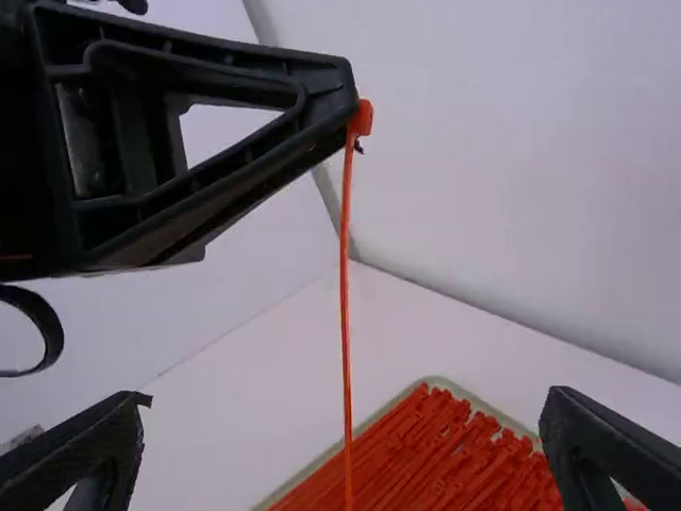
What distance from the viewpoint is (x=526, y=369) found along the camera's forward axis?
0.468m

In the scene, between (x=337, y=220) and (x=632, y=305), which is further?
(x=337, y=220)

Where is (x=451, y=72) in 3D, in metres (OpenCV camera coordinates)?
(0.125, -0.213, 0.472)

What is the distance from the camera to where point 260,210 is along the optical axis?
786 millimetres

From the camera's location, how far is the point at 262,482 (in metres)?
0.454

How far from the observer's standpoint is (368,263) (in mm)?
889

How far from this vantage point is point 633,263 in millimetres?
396

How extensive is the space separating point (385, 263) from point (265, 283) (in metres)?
0.239

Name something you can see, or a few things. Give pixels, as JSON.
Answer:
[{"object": "cable tie", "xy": [346, 320]}]

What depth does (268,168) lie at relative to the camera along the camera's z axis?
10.8cm

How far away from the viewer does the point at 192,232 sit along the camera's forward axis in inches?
4.85

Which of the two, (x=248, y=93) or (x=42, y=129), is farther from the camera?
(x=248, y=93)

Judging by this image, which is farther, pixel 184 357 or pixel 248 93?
pixel 184 357

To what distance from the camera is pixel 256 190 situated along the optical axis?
0.120 meters

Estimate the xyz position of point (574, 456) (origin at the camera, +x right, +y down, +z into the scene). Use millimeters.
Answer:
(46, 39, 82)

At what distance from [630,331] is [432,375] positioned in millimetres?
215

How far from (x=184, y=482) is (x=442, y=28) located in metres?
0.601

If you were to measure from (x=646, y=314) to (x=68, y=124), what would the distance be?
0.489 m
